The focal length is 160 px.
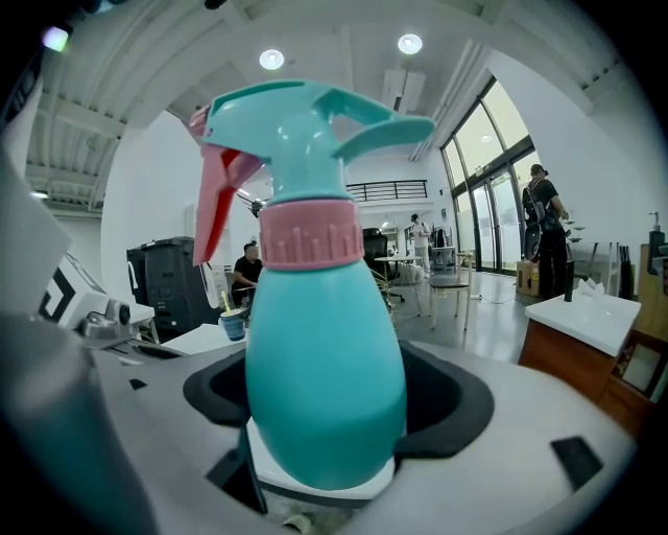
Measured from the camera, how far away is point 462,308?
5.070ft

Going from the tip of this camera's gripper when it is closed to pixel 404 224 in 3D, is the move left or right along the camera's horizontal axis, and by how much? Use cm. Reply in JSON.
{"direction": "right", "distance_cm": 265.7}

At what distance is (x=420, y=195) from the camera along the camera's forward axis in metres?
5.210

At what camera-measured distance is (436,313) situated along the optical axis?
1549 mm

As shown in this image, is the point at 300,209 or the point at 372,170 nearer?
the point at 300,209

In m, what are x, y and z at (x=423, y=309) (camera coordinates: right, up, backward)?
(1.094, -0.540, -1.720)

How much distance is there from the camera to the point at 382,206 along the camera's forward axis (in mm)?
5449

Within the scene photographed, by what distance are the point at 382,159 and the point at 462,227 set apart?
3.750 m

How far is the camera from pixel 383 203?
5.402 metres

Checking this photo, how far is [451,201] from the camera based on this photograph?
4095mm

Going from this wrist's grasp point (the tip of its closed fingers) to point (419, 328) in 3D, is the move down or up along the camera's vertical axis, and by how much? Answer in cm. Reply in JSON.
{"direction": "down", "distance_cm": 54.3}

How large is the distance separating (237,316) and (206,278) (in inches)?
57.18

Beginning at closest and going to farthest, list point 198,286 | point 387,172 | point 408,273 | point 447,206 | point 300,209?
point 300,209, point 198,286, point 408,273, point 447,206, point 387,172

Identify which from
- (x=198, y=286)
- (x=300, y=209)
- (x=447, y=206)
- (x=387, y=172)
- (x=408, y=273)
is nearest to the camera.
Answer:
(x=300, y=209)

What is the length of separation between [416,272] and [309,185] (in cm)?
338.9

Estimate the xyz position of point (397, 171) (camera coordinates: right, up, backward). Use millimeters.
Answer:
(2420, 3515, -5190)

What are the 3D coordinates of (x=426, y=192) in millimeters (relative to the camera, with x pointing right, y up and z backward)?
(3519, 2728, -5123)

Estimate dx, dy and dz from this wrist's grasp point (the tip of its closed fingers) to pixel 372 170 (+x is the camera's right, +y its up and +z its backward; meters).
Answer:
(1.487, 3.615, -5.233)

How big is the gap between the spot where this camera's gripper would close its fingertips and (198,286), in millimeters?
1818

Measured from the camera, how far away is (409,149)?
465.2cm

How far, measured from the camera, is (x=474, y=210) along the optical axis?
3.240m

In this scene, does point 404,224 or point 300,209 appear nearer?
point 300,209

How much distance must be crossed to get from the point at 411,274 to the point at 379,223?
3206 mm

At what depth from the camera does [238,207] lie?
354.9 cm

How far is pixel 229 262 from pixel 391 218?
5304mm

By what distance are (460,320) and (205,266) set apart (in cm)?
276.1

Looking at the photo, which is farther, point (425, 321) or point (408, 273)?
point (408, 273)
